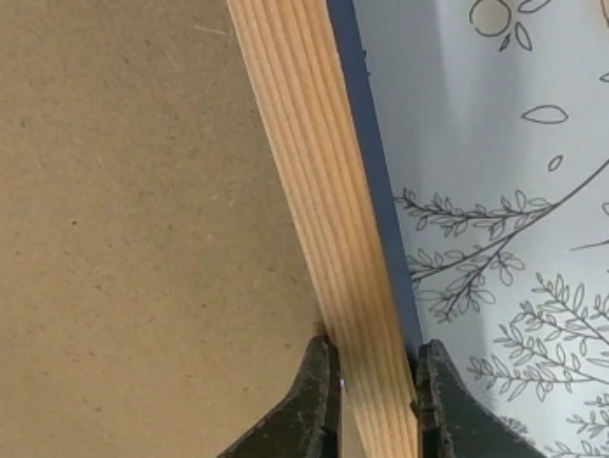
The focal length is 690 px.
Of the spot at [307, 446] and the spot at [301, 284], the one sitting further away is the spot at [301, 284].
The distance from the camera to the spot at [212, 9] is 13.3 centimeters.
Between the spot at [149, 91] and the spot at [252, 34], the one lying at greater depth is the spot at [149, 91].
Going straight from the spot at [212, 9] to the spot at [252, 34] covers 1.4 centimeters.
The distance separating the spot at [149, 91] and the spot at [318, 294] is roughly 5.3 centimeters.
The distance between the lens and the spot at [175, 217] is 15.6 centimeters.
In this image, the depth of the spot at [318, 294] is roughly 14.4 centimeters.
